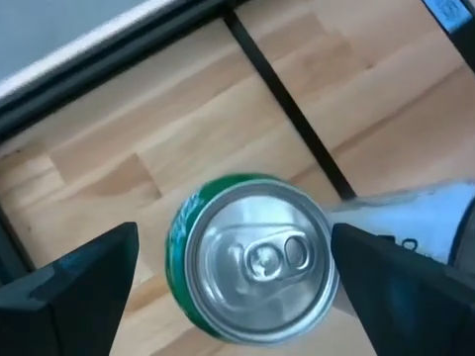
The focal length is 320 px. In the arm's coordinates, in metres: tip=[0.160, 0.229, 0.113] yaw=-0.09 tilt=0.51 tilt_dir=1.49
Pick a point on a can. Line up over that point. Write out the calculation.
Can: at (270, 287)
Where the gripper would land: (235, 237)
Gap right in the image ≈ 0.013 m
Gap up in the image ≈ -0.017 m
Image right, in the arm's axes = (cos(yaw), sin(yaw)) = (cos(-0.09), sin(-0.09)) = (0.996, -0.090)
Image up, in the arm's axes = (-sin(yaw), cos(yaw)) = (0.090, 0.996)
Move = gap right × image right + gap up × image up = 0.013 × (0.996, -0.090) + (-0.017) × (0.090, 0.996) = (0.011, -0.018) m
Target = tip + move = (0.160, 0.229) + (0.011, -0.018) = (0.171, 0.211) m
Distance to move = √(0.011² + (-0.018)²) = 0.021 m
Lined up before the move (within 0.02 m)? 0.021 ≥ 0.02, so no
